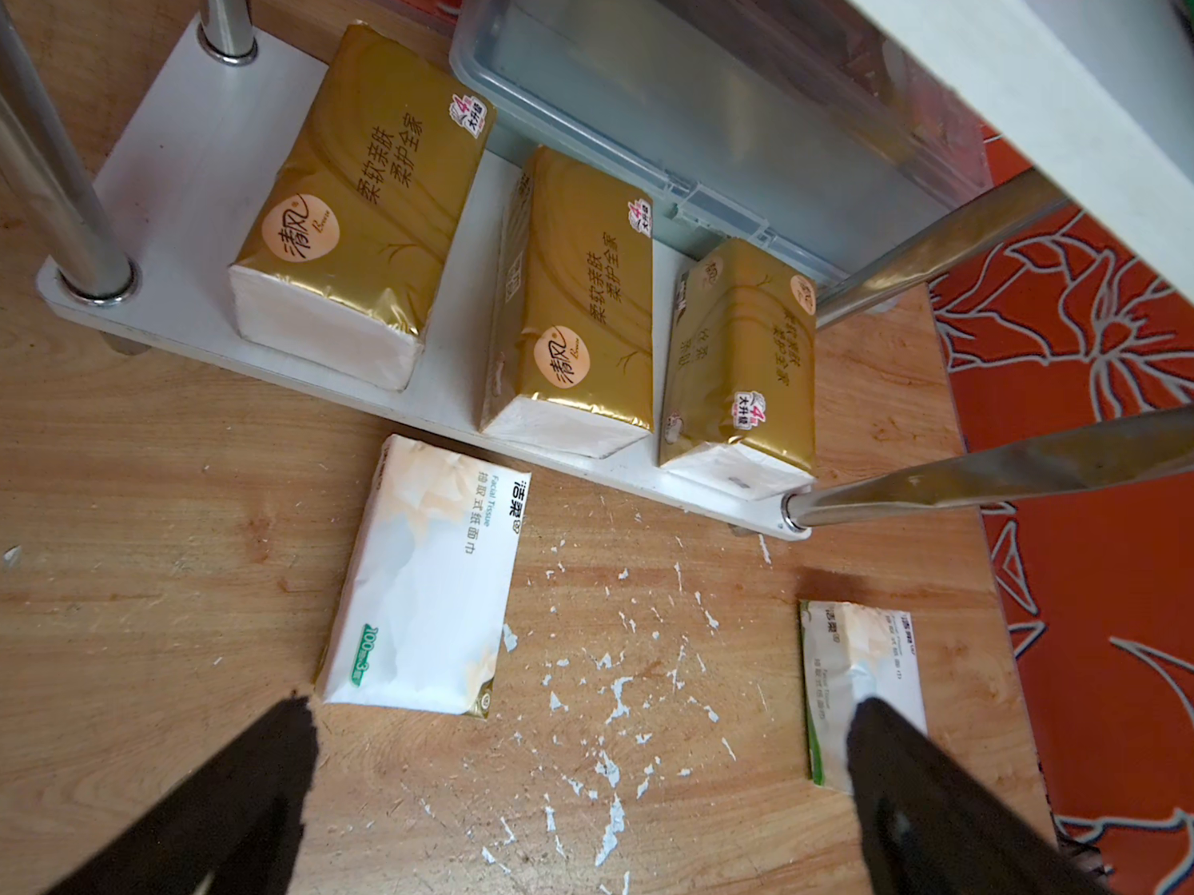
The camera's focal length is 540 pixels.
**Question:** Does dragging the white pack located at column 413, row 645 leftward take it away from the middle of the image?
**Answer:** Yes.

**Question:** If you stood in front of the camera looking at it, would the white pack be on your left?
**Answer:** No.

